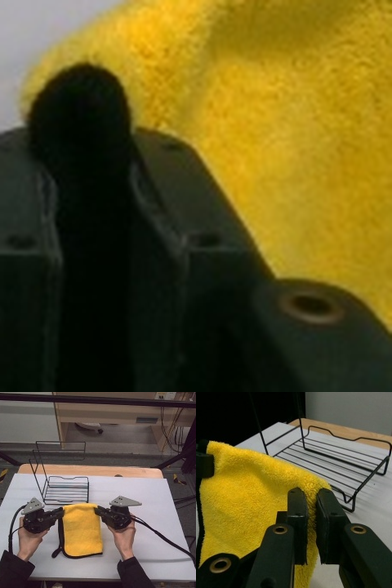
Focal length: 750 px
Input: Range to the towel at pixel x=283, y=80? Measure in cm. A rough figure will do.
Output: ~17 cm
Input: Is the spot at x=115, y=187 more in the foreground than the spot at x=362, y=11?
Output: yes
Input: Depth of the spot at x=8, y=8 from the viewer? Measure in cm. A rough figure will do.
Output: ~38 cm
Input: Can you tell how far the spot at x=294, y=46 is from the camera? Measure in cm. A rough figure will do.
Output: ~17 cm
